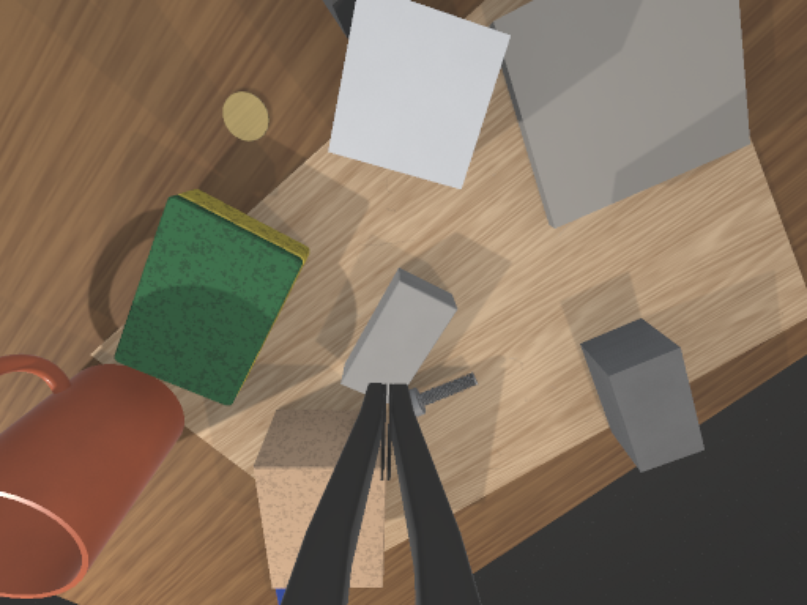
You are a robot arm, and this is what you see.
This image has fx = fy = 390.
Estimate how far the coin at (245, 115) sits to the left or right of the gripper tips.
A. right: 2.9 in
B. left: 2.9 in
B. left: 2.9 in
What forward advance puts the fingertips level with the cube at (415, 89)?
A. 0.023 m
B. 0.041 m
A. 0.023 m
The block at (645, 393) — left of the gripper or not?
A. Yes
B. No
B. No
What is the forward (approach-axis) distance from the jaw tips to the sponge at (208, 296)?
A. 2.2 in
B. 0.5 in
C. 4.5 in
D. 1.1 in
A. 2.2 in
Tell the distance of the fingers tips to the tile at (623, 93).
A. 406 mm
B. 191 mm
B. 191 mm
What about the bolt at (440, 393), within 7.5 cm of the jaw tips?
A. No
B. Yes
A. No
